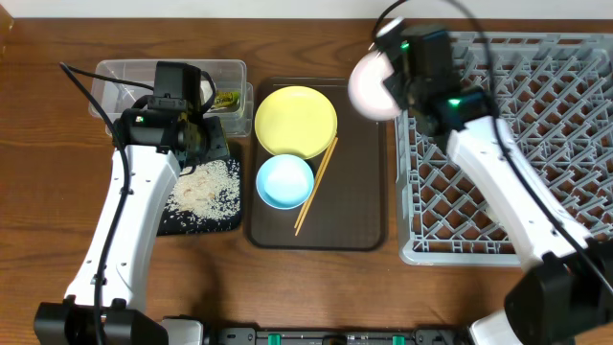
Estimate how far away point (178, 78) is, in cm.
56.5
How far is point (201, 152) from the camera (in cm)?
65.7
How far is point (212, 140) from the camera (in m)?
0.689
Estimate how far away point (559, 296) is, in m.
0.420
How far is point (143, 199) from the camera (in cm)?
46.1
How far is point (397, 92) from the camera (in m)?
0.711
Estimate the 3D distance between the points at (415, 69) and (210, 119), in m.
0.319
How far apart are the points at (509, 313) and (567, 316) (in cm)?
6.2
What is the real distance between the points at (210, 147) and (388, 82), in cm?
30.2
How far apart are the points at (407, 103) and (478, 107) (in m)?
0.195
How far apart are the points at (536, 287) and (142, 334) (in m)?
0.379
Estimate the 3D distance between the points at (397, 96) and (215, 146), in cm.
30.4
